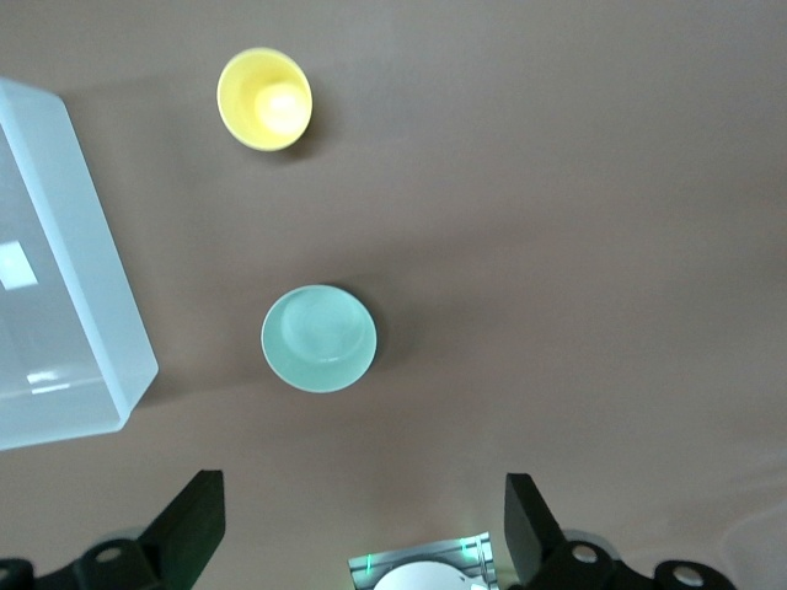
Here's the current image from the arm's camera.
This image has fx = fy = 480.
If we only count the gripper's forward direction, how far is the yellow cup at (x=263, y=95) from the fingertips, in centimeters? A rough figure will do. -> For the fingertips to be even with the yellow cup at (x=263, y=95), the arm must advance 31 centimeters.
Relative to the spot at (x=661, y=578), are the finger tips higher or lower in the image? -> In the image, the finger tips appear higher than the spot at (x=661, y=578).
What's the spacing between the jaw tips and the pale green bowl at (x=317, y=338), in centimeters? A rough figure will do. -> From the fingertips, the distance to the pale green bowl at (x=317, y=338) comes to 38 centimeters.
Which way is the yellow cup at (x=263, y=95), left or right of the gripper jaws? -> In the photo, the yellow cup at (x=263, y=95) is found to the left of the gripper.
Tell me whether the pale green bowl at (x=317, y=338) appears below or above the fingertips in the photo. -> In the photo, the pale green bowl at (x=317, y=338) is above the fingertips.
